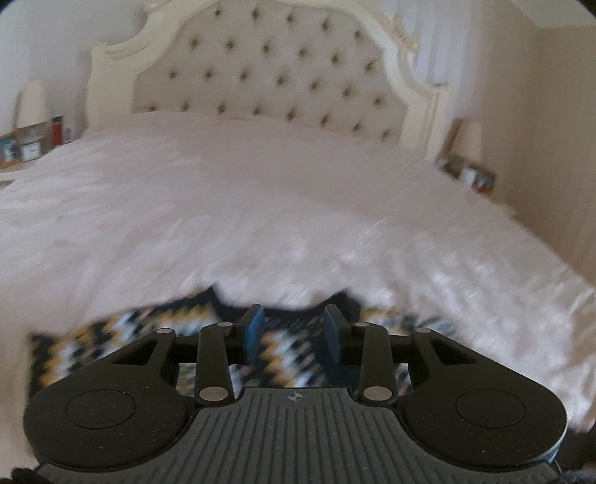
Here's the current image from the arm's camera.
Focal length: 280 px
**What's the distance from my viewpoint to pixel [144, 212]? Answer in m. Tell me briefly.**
I'd say 0.436 m.

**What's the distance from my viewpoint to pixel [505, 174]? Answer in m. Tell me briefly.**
I'd say 1.514 m.

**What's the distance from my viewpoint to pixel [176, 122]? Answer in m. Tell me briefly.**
I'd say 0.889 m.

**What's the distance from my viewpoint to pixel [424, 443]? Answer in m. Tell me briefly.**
I'd say 0.042 m.

